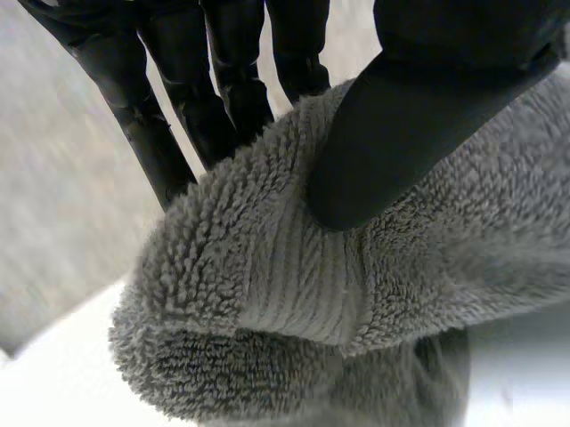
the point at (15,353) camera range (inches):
21
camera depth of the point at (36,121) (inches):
20
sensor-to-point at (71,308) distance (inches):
22
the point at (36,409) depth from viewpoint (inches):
14
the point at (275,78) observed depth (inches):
24
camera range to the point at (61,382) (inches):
15
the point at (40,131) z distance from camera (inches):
20
